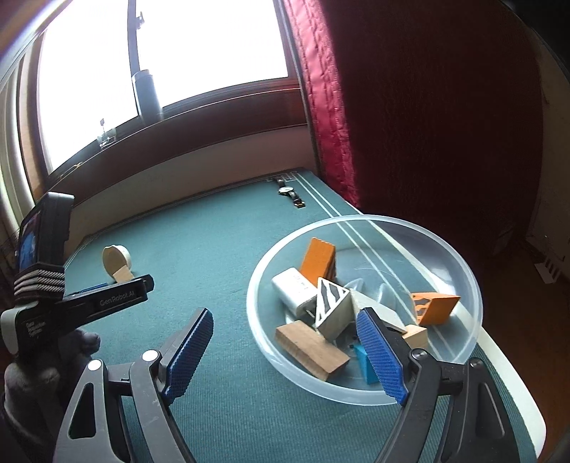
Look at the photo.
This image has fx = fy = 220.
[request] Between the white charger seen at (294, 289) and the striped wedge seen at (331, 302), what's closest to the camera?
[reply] The striped wedge sits closer.
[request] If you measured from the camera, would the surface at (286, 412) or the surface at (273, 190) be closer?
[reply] The surface at (286, 412), by the look of it.
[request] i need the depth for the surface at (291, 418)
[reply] Depth: 5.1 inches.
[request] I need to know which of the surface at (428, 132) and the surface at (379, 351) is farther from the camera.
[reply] I'd go with the surface at (428, 132).
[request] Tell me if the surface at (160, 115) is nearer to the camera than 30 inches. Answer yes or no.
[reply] yes
